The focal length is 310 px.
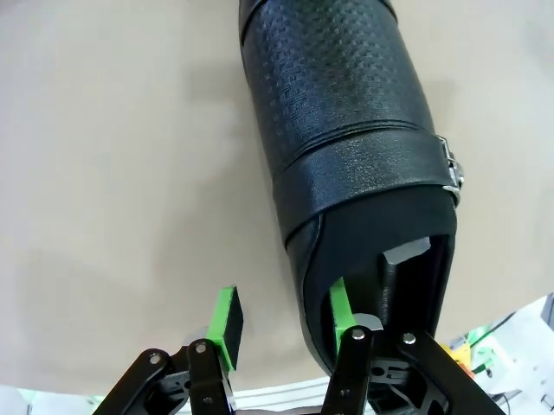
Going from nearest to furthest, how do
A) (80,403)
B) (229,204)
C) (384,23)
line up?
(384,23) → (229,204) → (80,403)

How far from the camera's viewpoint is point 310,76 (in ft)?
0.360

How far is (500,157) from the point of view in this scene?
205 millimetres

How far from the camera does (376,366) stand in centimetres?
9.4

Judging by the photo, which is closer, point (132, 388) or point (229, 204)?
point (132, 388)

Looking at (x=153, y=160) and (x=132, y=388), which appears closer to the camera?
(x=132, y=388)

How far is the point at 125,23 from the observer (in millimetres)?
140

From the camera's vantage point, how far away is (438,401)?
0.072 m

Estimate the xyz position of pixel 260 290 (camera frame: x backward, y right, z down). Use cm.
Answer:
(-20.8, -1.3, 5.3)

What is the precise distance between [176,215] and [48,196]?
3.51 inches

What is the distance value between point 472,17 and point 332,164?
7.31 inches

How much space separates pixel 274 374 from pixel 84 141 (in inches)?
8.82

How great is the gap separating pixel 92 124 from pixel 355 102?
14.5cm

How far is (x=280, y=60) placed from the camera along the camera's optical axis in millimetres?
116

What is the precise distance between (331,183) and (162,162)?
11.0 centimetres

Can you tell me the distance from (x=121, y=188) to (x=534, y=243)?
367 millimetres

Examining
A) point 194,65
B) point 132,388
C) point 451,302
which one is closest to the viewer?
point 132,388

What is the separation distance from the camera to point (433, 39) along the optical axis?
0.168 m

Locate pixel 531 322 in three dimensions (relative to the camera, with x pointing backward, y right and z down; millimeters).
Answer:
(-415, 464, 203)

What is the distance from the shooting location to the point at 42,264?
177 millimetres

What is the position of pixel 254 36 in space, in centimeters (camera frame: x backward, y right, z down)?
(-12.5, -1.1, -7.8)

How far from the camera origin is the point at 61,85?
14.4 cm

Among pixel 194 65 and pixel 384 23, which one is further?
pixel 194 65
